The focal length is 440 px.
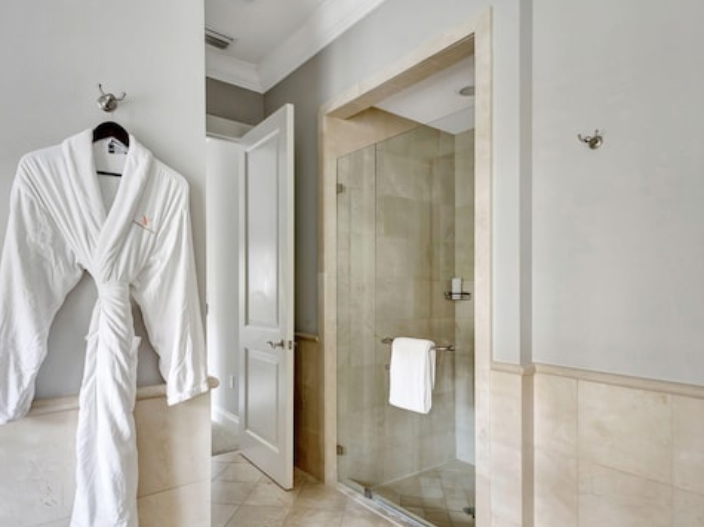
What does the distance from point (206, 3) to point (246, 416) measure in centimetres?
254

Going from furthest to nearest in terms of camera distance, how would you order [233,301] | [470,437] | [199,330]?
1. [233,301]
2. [470,437]
3. [199,330]

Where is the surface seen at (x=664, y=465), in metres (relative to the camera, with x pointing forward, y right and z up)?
(1.35, 0.96, -0.62)

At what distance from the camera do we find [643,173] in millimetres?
1448

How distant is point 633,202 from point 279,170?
184cm

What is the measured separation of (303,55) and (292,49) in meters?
0.09

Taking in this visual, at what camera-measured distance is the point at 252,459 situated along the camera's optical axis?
9.62ft

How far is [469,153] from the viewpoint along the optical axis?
241cm

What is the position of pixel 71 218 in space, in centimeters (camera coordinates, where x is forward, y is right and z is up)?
(120, -76, 12)

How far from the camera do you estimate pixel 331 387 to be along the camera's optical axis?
8.79 ft

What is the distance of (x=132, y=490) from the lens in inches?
46.3

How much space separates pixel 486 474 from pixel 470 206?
1.33 meters

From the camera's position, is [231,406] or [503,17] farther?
[231,406]

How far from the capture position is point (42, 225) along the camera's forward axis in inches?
45.8

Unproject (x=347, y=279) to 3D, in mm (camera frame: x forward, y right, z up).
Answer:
(2692, -28, -97)

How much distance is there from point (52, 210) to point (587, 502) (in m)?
1.91

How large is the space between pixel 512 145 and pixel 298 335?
1.80 meters

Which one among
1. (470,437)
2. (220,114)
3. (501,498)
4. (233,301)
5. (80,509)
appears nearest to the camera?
(80,509)

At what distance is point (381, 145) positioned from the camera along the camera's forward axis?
2655mm

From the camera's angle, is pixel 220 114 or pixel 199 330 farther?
pixel 220 114

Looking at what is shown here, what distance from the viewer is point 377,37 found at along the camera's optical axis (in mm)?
2359

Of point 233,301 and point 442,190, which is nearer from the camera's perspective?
point 442,190

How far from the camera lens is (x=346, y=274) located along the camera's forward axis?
2698mm
